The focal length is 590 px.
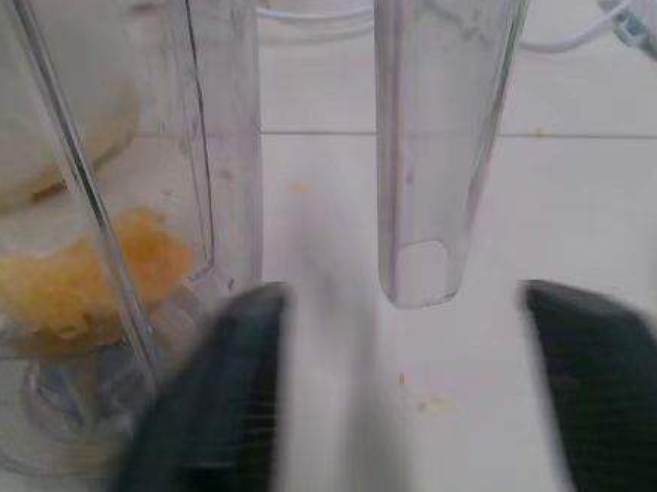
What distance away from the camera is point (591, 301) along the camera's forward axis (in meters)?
0.086

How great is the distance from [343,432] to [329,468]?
0.038ft

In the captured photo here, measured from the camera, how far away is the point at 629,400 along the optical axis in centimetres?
6.9

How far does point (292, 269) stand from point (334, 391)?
0.052 metres

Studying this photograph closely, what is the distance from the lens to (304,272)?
0.709 feet

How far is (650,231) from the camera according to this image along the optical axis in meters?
0.235

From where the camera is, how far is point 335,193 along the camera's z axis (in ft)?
0.814

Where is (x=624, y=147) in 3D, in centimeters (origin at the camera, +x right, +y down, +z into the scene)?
(13.7, -4.5, 27.3)

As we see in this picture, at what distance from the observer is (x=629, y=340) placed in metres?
0.075

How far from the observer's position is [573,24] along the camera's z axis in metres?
0.364

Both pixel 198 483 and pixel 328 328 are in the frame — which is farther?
pixel 328 328

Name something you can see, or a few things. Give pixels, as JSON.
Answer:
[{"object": "handle", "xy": [430, 99]}]

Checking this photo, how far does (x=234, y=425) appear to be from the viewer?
0.063m

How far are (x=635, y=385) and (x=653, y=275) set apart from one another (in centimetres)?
17.3

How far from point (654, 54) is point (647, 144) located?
0.317ft

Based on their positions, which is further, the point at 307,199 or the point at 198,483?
the point at 307,199

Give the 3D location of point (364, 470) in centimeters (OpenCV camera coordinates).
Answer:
(1.0, 6.4, 16.5)
